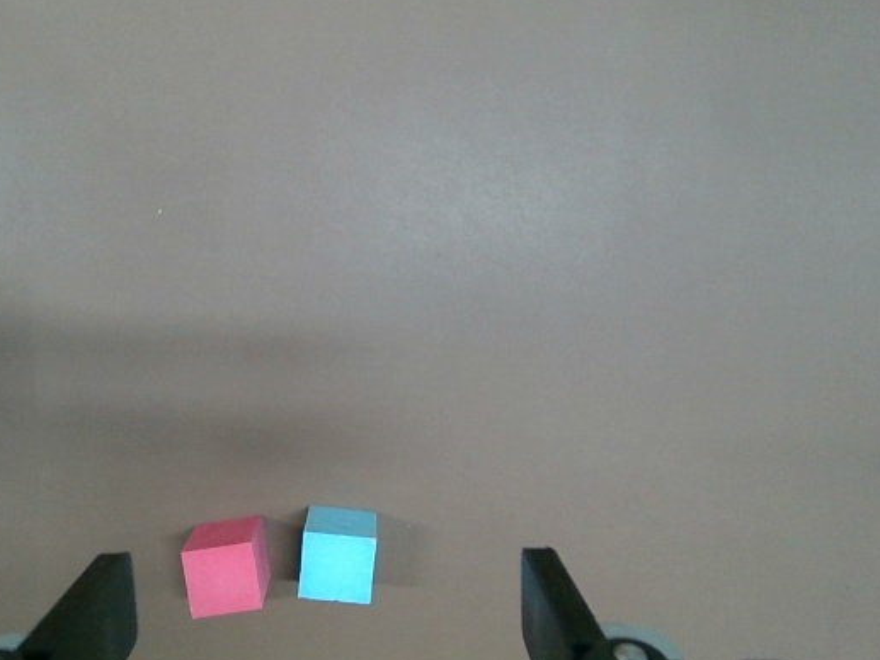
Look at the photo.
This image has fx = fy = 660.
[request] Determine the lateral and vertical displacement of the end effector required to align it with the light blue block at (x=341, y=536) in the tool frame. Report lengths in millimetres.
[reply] 12 mm left / 164 mm down.
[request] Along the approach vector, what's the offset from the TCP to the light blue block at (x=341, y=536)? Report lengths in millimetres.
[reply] Roughly 366 mm.
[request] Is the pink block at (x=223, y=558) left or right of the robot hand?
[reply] Left.
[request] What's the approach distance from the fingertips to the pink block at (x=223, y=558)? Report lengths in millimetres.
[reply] Roughly 362 mm.
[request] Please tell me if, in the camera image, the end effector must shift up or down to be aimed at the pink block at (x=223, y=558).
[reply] Down.
